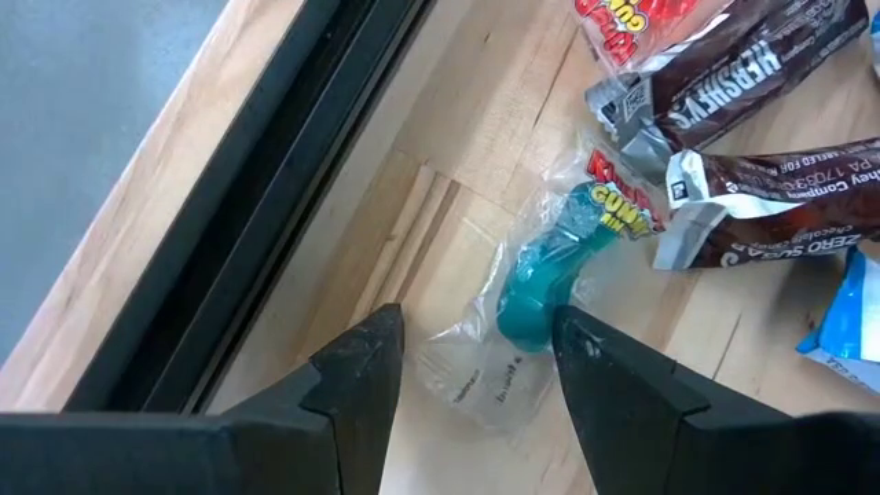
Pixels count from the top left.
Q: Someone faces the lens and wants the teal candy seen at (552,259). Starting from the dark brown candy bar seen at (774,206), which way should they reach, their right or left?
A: right
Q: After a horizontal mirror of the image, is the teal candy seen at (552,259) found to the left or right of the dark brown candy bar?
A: right
